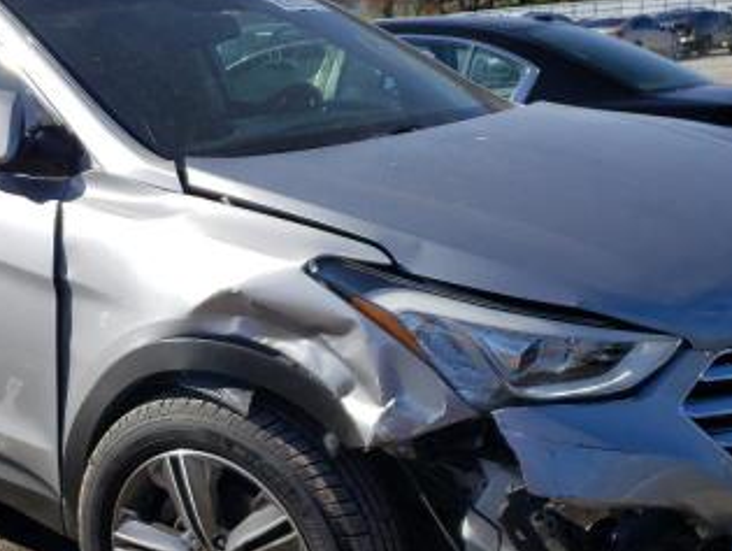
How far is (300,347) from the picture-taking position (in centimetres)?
272

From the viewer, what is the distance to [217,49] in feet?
12.5

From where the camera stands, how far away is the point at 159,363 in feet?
9.56

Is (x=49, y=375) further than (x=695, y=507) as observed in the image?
Yes

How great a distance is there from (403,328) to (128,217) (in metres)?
0.82

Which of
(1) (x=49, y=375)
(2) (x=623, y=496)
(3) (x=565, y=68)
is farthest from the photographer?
(3) (x=565, y=68)

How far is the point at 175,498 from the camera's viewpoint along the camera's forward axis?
117 inches

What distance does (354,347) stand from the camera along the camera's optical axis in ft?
8.72

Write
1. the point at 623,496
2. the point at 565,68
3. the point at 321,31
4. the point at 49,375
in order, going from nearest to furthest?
the point at 623,496 → the point at 49,375 → the point at 321,31 → the point at 565,68

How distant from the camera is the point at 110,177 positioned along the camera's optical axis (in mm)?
3152

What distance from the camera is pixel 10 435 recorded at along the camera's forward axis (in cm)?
337

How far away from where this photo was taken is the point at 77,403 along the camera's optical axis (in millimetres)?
3154

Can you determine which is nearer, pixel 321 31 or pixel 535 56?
pixel 321 31

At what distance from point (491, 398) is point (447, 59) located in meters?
4.52

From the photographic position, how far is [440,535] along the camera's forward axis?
2727 millimetres

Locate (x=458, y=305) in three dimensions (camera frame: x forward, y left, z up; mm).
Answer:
(2642, -187, -62)

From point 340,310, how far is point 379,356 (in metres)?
0.14

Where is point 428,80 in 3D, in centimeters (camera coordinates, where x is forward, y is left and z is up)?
(427, -20, 63)

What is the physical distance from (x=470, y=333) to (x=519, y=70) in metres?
4.31

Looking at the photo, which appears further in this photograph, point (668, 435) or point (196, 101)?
point (196, 101)

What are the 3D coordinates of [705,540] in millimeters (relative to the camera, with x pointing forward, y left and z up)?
(2537, -653, -513)

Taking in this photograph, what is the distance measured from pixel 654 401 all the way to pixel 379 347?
543 mm

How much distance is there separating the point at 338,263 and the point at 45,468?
1.09 m
